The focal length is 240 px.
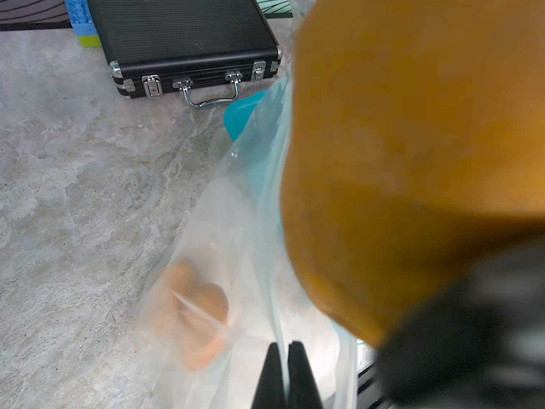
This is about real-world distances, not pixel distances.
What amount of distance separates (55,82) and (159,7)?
210 mm

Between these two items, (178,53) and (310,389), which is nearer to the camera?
(310,389)

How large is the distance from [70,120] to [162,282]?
28.7 cm

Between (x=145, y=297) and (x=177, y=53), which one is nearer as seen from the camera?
(x=145, y=297)

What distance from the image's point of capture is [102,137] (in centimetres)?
40.5

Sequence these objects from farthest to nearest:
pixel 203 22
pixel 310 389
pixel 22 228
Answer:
1. pixel 203 22
2. pixel 22 228
3. pixel 310 389

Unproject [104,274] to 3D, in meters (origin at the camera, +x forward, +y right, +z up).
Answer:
(0.343, -0.232, -0.091)

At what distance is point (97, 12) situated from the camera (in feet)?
1.333

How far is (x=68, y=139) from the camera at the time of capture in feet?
1.288

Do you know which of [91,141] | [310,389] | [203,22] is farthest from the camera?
[203,22]

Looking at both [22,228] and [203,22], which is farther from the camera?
[203,22]

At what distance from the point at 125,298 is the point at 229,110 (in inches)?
11.33

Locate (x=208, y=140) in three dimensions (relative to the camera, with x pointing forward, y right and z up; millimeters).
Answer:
(449, -116, 108)

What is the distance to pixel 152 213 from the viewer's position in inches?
15.13

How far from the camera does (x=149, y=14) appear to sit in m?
0.429

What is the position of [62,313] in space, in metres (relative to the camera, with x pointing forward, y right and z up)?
(0.318, -0.270, -0.132)

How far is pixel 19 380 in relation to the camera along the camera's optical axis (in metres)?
0.288

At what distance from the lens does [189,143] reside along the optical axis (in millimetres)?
438

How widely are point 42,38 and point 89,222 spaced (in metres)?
0.326

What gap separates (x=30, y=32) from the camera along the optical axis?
1.445 feet

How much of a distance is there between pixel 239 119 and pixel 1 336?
0.389 m

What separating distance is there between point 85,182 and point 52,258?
0.109 meters

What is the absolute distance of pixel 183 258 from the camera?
36.2cm
